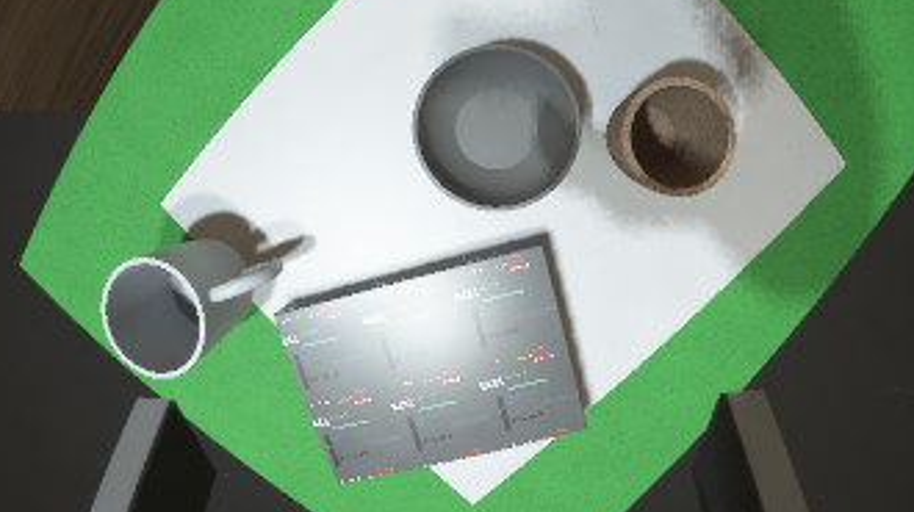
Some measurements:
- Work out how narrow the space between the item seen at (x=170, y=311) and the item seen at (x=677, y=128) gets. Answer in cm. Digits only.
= 21
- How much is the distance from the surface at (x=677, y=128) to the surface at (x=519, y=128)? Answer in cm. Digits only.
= 10
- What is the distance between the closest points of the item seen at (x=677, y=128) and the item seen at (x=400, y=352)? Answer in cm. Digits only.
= 7
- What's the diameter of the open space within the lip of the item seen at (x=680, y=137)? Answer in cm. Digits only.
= 5
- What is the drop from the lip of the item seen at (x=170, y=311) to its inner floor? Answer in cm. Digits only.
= 8
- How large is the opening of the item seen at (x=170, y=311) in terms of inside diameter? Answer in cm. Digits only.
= 7
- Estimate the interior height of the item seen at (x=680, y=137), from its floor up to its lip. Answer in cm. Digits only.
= 8
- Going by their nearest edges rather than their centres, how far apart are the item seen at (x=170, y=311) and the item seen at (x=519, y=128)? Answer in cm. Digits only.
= 10
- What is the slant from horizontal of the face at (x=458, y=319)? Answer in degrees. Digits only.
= 0
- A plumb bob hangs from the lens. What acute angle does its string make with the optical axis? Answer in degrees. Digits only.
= 11
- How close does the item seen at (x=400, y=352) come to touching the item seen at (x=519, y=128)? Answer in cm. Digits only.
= 3
